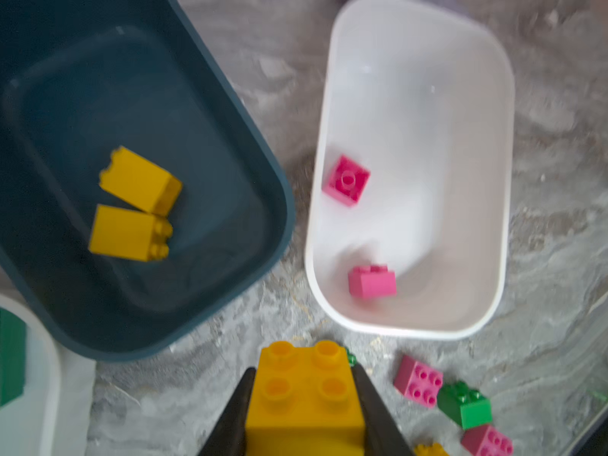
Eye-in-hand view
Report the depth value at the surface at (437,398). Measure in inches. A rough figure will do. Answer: Its depth is about 10 in.
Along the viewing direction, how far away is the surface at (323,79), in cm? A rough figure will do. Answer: About 26 cm from the camera.
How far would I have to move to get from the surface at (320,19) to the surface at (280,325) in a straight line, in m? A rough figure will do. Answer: Roughly 0.29 m in a straight line.
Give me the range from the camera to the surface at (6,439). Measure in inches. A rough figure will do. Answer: I'd say 7 in.
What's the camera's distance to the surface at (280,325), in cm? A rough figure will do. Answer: About 23 cm from the camera.
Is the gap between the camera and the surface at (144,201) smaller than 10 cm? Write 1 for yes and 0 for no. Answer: 0
